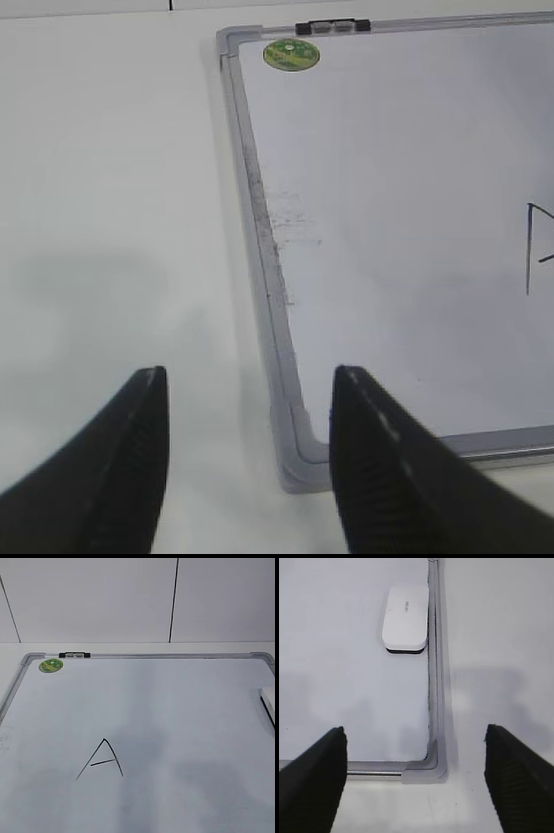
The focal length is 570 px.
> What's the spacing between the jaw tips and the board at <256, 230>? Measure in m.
Around 0.286 m to the board at <256, 230>.
